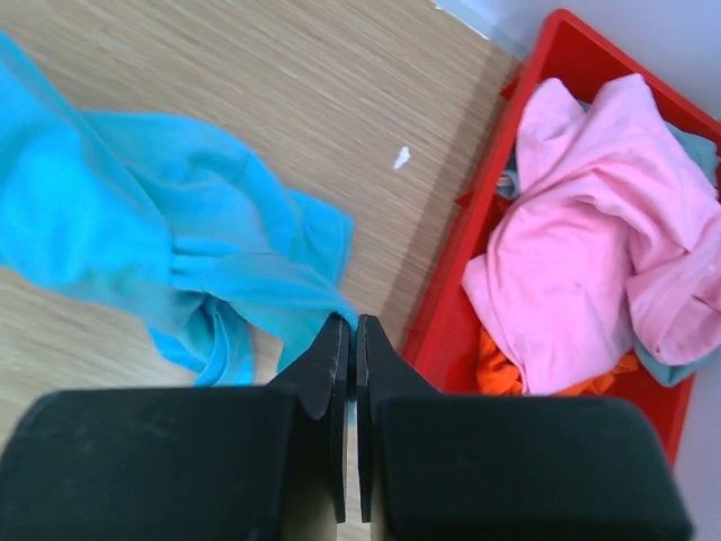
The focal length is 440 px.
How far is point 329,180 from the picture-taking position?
1.420 ft

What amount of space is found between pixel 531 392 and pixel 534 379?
1.4 centimetres

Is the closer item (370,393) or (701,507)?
(370,393)

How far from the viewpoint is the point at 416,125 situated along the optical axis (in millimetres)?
469

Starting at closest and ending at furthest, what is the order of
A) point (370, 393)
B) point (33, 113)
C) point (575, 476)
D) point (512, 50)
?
point (575, 476), point (370, 393), point (33, 113), point (512, 50)

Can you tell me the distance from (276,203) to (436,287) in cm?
17.3

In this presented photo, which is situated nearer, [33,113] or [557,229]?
[33,113]

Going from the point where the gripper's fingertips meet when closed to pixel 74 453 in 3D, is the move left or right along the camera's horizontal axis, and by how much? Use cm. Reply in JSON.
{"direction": "left", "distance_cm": 1.8}

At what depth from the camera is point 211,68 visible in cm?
41.0

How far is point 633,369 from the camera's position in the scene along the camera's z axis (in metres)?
0.482

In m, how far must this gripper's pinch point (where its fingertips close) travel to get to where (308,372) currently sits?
0.059

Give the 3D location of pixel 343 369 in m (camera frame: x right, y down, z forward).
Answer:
(-0.004, 0.021, 0.096)

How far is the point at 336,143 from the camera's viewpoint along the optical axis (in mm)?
440

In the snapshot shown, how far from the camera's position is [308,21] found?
0.446m

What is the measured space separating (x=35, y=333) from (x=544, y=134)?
1.532 ft

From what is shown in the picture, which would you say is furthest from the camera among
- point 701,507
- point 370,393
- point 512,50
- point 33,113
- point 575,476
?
point 512,50

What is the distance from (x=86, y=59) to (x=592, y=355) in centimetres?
55.2

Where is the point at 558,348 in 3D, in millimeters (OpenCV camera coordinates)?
(199, 80, 447)

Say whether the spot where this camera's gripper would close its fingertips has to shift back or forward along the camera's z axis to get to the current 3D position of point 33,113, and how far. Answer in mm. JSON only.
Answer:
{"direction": "forward", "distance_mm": 102}

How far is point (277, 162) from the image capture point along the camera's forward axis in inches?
16.51

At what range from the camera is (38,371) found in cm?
34.2

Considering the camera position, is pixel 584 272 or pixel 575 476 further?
pixel 584 272

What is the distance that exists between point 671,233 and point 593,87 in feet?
0.668

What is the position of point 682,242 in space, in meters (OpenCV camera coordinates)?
(0.290, -0.025, 0.396)

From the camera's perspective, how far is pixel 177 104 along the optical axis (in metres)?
0.398

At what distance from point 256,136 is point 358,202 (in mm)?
115

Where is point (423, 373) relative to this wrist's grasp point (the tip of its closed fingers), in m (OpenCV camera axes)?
(0.052, 0.065, 0.205)
